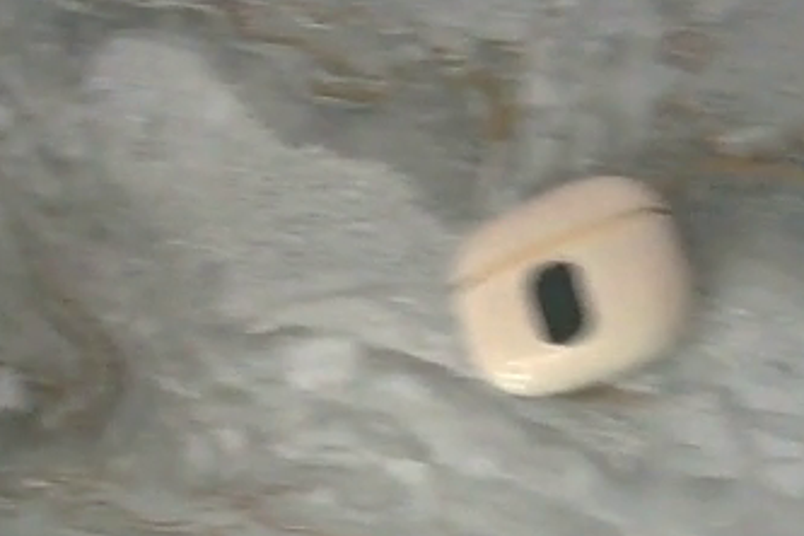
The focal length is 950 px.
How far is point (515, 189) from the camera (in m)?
0.24
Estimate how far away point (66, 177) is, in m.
0.33
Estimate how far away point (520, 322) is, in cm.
21.6
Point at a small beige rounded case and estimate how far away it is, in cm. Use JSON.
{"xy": [573, 283], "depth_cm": 20.9}
